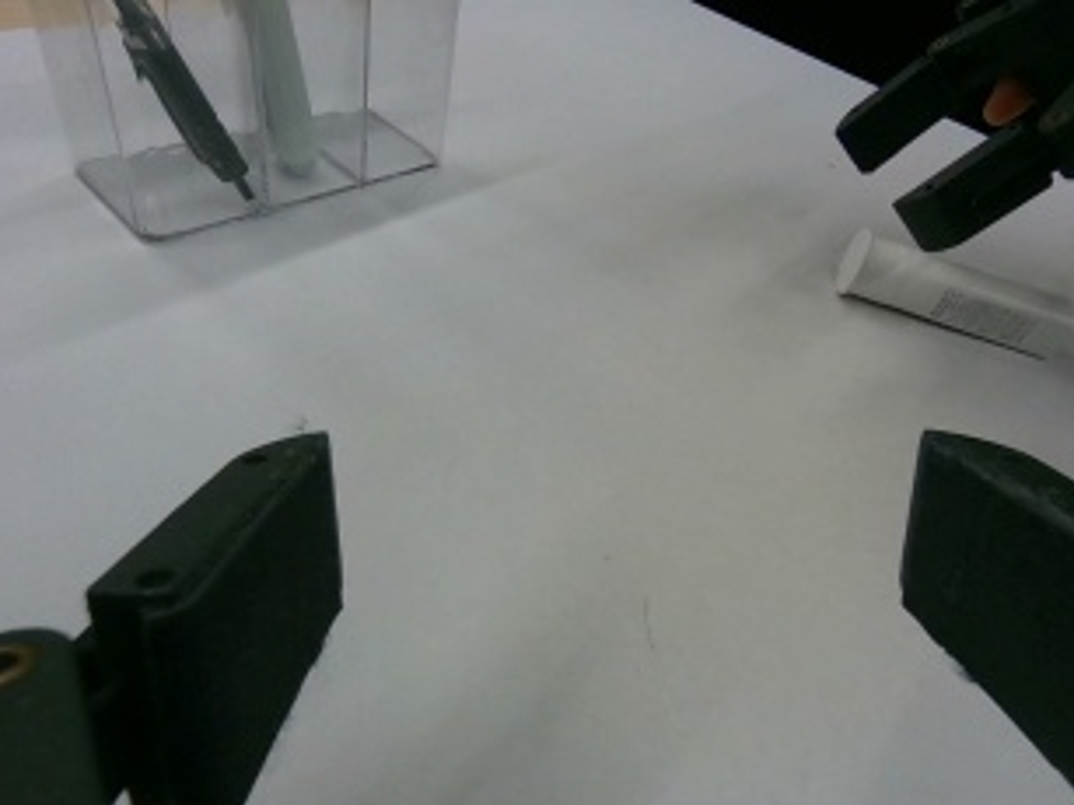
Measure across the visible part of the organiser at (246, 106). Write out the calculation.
Actual span: about 13.1 cm
Edge pixels: (64, 119), (446, 119)
Span in pixels = 446 - 64 = 382 px
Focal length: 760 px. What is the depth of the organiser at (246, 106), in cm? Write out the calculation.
Distance from the camera = focal length * actual span / span in pixels = 760 * 13.1 / 382 = 26.1 cm
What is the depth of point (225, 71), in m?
0.228
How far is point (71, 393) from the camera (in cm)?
19.8
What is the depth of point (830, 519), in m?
0.221
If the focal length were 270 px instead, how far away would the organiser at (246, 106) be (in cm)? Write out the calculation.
Distance from the camera = focal length * actual span / span in pixels = 270 * 13.1 / 382 = 9.3 cm
